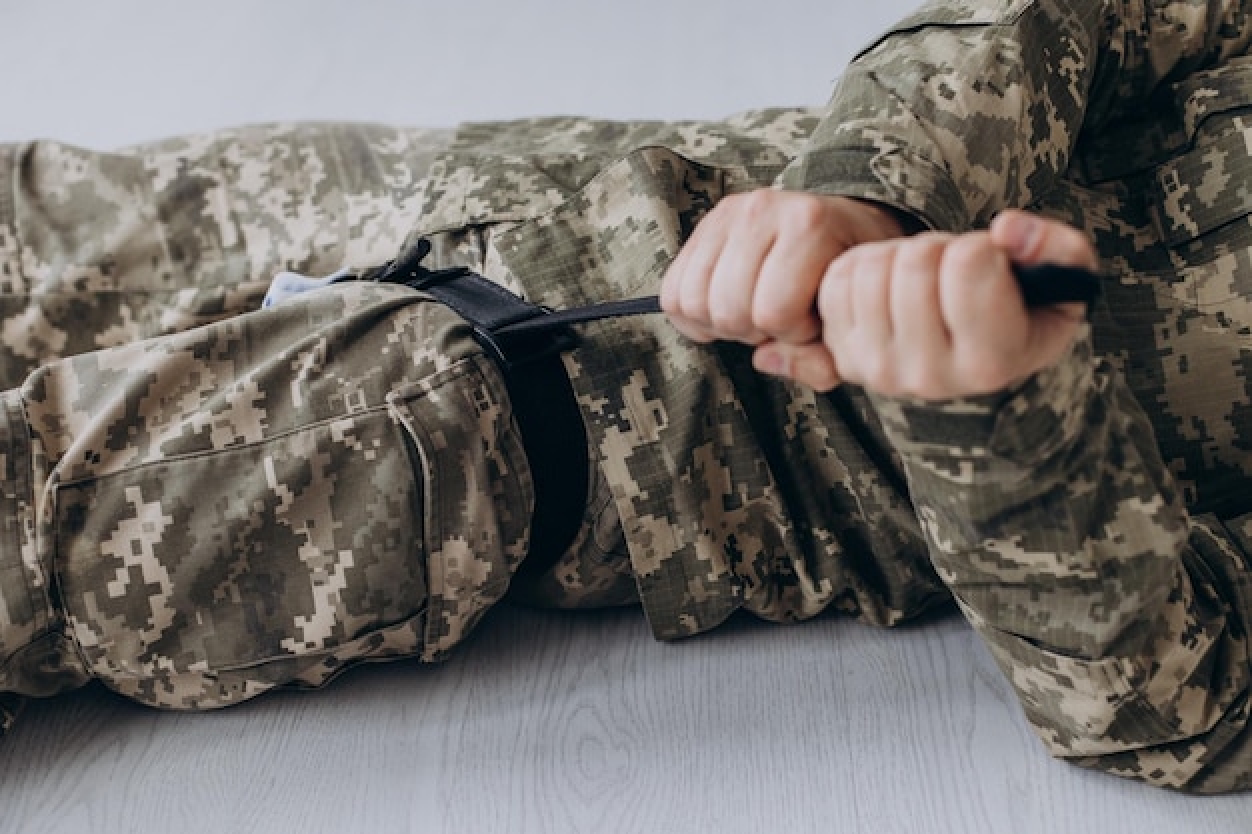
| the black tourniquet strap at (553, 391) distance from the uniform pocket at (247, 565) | 0.148 m |
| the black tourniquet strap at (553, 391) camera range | 1.001 m |
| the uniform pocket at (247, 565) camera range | 0.979 m |
